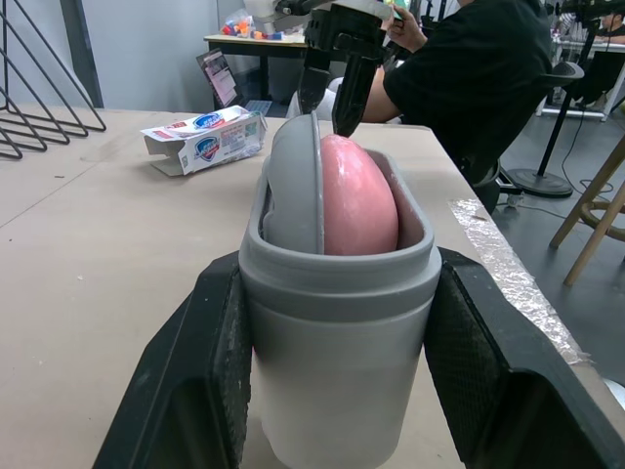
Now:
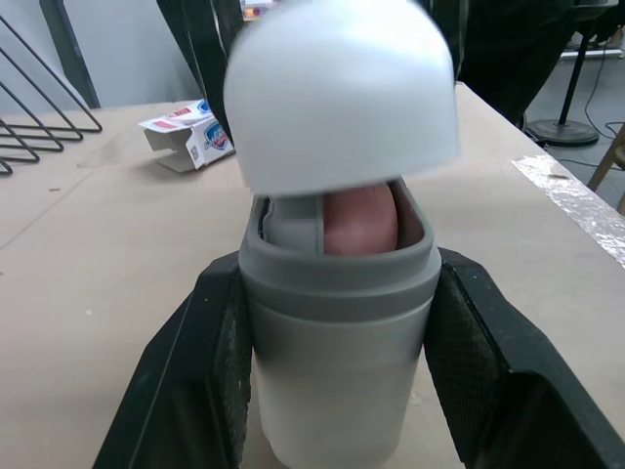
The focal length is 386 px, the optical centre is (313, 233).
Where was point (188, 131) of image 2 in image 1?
[182, 142]
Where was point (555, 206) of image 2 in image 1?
[468, 241]
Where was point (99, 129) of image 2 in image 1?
[103, 128]
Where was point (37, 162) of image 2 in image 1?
[45, 151]
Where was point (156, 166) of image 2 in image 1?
[150, 168]
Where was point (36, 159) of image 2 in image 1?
[44, 148]
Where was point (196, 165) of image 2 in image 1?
[185, 172]
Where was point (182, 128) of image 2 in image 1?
[177, 139]
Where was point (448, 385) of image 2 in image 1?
on the gripper
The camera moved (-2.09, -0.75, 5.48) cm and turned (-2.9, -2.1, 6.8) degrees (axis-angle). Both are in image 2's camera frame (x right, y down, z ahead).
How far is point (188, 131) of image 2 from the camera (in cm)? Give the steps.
In image 1: (182, 142)
Lens distortion: small
With the camera's turn undone = (182, 142) rotated by (2.9, 2.1, -6.8) degrees = (185, 138)
Disparity in y = 138 - 131 = 7 px, too small to triangulate
Depth by eye ~ 30.8 cm
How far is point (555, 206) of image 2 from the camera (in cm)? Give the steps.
In image 1: (468, 241)
Lens distortion: small
With the camera's turn undone = (468, 241) rotated by (2.9, 2.1, -6.8) degrees = (484, 202)
Disparity in x = 484 - 555 = -71 px
Pixels from centre = 484 - 313 = 171 px
Depth = (focal length * move right - pixels from centre * move ahead) / disparity = (386 * (-2.09) - 171 * 5.48) / (-71) = (-806.74 - 937.08) / (-71) = -1743.82 / (-71) = 24.6 cm
